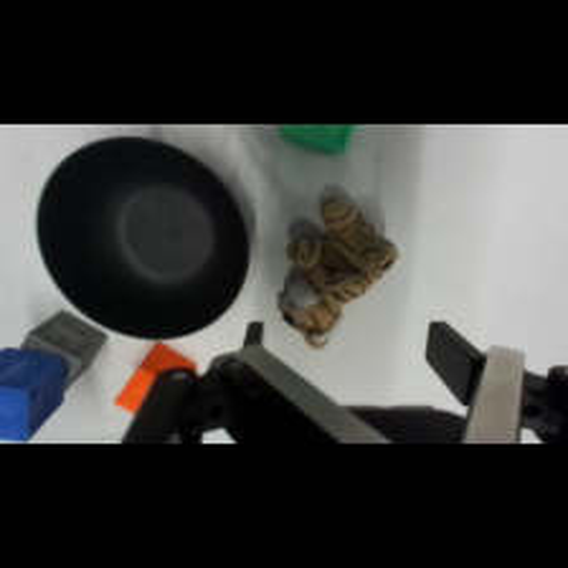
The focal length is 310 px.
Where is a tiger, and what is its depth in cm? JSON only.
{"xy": [333, 267], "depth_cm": 28.6}
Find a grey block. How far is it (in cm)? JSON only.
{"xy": [67, 341], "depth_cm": 31.6}
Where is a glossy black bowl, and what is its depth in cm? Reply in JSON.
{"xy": [143, 237], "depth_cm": 31.0}
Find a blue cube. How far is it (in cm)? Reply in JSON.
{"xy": [26, 386], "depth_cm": 25.9}
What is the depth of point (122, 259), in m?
0.311
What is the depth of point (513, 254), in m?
0.325
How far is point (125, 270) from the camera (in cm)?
31.2
